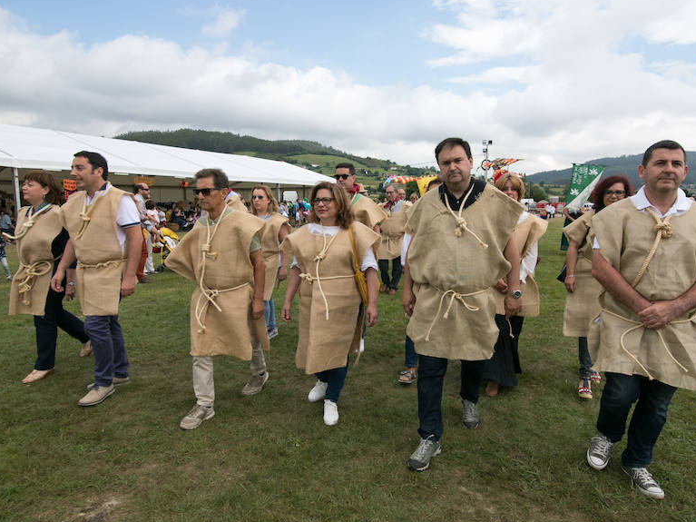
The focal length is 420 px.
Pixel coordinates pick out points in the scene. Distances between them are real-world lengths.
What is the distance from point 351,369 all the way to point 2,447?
9.69 feet

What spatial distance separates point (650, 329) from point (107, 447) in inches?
149

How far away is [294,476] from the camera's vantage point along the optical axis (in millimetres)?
2767

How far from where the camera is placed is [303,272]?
3.54 m

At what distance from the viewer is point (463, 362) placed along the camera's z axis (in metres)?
3.20

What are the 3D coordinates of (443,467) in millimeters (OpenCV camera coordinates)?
(656, 1412, 2855)

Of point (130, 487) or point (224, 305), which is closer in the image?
point (130, 487)

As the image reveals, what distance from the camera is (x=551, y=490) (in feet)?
8.53

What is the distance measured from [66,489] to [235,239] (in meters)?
1.95

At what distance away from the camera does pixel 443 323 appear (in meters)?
2.81

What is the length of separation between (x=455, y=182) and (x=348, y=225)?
102 centimetres

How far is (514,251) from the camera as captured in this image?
9.35 feet

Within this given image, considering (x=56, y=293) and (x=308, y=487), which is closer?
(x=308, y=487)

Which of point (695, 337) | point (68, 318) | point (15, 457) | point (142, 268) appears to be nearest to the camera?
point (695, 337)

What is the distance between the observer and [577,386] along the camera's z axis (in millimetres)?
4057

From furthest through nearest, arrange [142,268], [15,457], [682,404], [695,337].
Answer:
1. [142,268]
2. [682,404]
3. [15,457]
4. [695,337]

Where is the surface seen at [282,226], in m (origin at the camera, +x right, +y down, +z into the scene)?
(-0.85, -0.45, 5.54)

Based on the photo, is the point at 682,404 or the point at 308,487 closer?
the point at 308,487

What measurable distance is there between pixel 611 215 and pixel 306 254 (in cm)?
216

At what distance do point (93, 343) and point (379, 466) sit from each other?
9.02 feet

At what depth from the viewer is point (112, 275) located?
381 centimetres

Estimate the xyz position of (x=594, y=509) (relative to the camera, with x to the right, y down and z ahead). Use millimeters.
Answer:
(1457, 1466, 2429)

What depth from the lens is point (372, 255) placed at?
3.47 m
